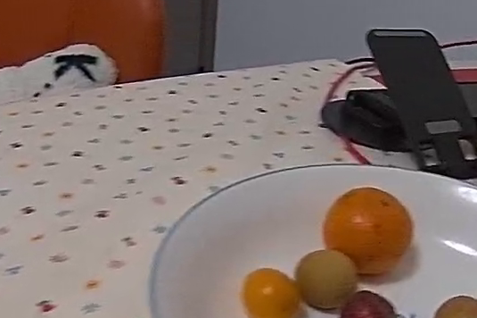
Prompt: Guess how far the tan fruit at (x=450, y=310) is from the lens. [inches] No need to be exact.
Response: 10 in.

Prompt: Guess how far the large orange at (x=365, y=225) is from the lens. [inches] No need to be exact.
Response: 12 in.

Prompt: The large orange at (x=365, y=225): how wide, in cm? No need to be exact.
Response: 4 cm.

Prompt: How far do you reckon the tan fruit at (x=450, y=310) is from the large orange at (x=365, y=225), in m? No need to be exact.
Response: 0.06 m.

